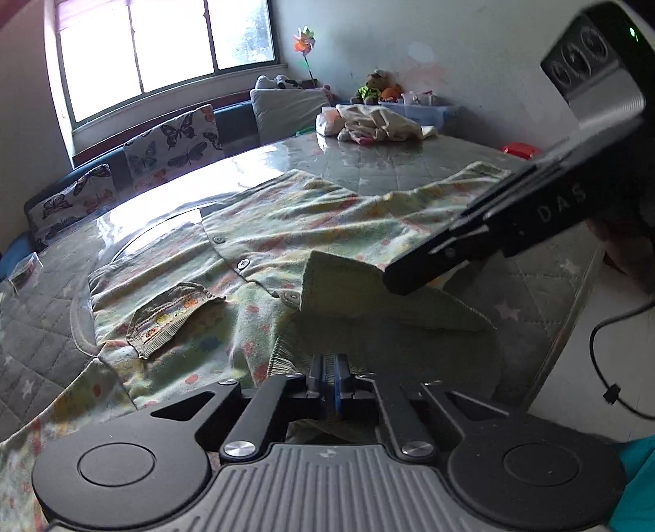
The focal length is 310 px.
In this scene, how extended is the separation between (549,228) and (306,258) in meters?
0.202

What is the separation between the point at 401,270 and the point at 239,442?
10.8 centimetres

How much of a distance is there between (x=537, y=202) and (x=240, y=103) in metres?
2.241

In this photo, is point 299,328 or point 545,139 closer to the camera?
point 299,328

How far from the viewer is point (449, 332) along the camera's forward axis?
17.9 cm

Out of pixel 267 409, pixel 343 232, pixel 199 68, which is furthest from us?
pixel 199 68

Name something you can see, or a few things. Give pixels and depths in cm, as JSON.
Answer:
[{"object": "flowered shirt", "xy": [262, 233], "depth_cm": 32.3}]

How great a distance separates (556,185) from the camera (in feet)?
0.253

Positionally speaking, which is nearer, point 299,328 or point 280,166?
point 299,328

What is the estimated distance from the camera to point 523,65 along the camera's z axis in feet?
3.325

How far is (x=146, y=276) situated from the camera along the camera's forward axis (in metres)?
0.283

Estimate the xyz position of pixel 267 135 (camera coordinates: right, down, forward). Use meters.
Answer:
(-0.408, -1.019, 1.815)

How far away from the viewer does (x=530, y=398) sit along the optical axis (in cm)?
14.3

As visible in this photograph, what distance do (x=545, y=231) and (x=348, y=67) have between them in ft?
8.198

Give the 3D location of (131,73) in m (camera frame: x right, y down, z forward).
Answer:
(-1.693, -1.839, 1.688)

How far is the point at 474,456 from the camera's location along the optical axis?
0.053 metres

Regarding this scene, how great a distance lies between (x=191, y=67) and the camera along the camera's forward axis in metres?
1.997

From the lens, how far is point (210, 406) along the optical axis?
76mm
